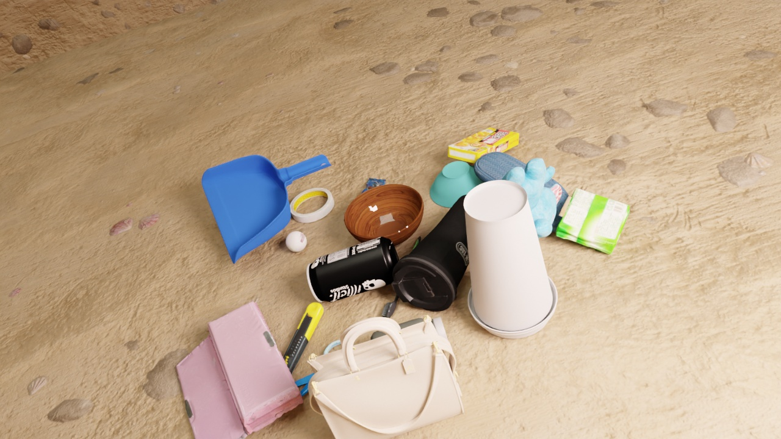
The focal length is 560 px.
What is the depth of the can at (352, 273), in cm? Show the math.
Opposite edges: (309, 286), (398, 256)
True span across the line of sight ≈ 15.9 cm
Apparent span = √((398 − 309)² + (286 − 256)²) = 94 px
Distance = focal length × true span ÷ apparent span = 560 × 15.9 ÷ 94 = 94.7 cm
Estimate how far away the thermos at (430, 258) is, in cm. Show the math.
Opposite edges: (465, 217), (394, 290)
True span across the line of sight ≈ 16.9 cm
Apparent span = √((465 − 394)² + (290 − 217)²) = 102 px
Distance = focal length × true span ÷ apparent span = 560 × 16.9 ÷ 102 = 92.8 cm
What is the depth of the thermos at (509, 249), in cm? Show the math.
Opposite edges: (507, 180), (513, 338)
True span across the line of sight ≈ 22.2 cm
Apparent span = √((513 − 507)² + (338 − 180)²) = 158 px
Distance = focal length × true span ÷ apparent span = 560 × 22.2 ÷ 158 = 78.7 cm
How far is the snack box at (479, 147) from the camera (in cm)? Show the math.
Opposite edges: (448, 157), (517, 132)
True span across the line of sight ≈ 14.8 cm
Apparent span = √((517 − 448)² + (157 − 132)²) = 73 px
Distance = focal length × true span ÷ apparent span = 560 × 14.8 ÷ 73 = 113.5 cm
